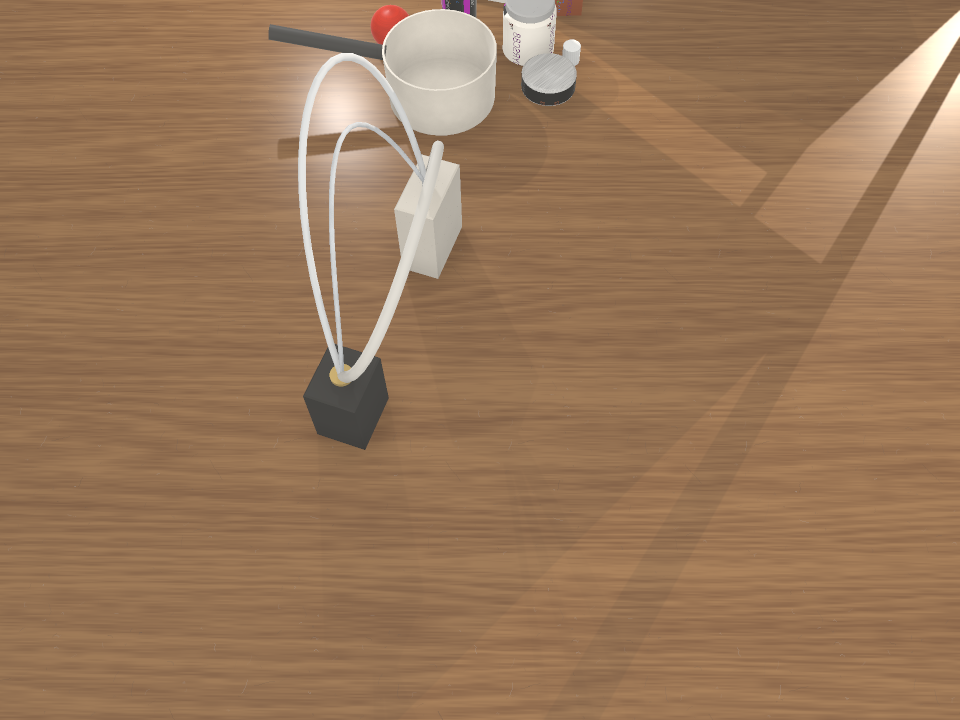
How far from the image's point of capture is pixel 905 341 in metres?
1.248

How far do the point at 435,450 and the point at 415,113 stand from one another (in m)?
0.533

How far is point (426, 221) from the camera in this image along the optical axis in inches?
47.03

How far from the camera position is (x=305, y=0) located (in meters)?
1.583

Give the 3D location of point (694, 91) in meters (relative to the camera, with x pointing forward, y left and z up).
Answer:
(1.472, -0.336, 0.421)

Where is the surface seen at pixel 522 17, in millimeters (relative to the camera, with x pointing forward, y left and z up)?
(1418, -64, 517)

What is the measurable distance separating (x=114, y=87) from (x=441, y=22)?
529 millimetres

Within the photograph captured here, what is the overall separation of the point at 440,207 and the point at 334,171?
0.723ft

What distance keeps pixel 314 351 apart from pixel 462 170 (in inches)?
14.38

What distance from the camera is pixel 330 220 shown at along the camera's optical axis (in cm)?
101.5

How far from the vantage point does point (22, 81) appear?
1.497m

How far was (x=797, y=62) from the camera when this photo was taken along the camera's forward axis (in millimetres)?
1501

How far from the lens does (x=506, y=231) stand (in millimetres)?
1343

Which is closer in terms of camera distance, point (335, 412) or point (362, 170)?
point (335, 412)

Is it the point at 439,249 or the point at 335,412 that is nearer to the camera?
the point at 335,412

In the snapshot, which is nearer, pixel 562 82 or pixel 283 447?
pixel 283 447

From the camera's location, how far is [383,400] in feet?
3.907
